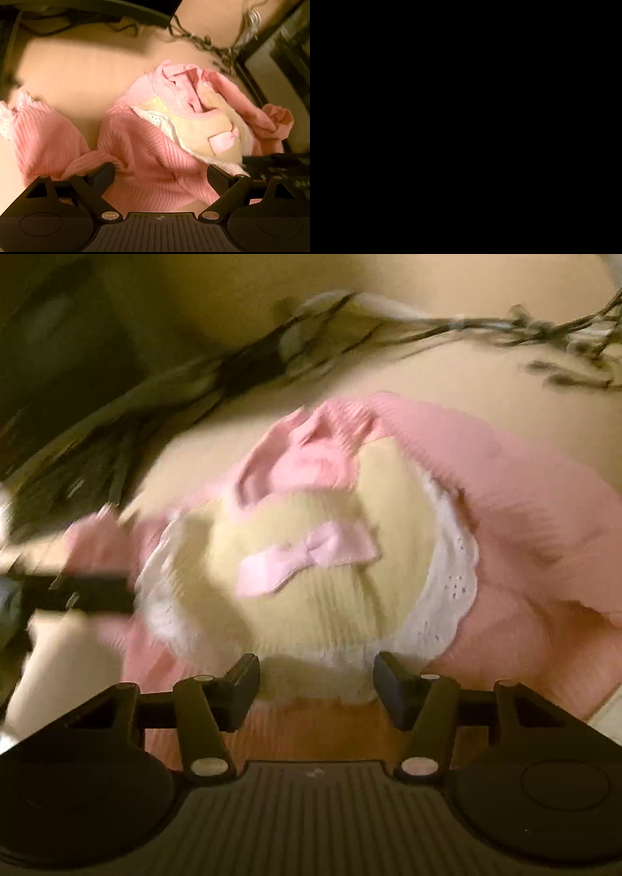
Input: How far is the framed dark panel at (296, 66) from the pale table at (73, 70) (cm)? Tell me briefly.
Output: Best guess: 50.6 centimeters.
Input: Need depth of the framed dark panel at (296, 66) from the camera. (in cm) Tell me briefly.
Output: The framed dark panel at (296, 66) sits about 31.2 centimeters away.
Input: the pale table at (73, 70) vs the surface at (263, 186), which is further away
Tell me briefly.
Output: The pale table at (73, 70) is further away.
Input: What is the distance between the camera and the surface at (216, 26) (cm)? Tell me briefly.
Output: Estimated at 40.7 centimeters.
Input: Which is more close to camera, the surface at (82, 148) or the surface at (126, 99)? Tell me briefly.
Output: That's the surface at (82, 148).
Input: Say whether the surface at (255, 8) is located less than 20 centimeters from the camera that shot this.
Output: No
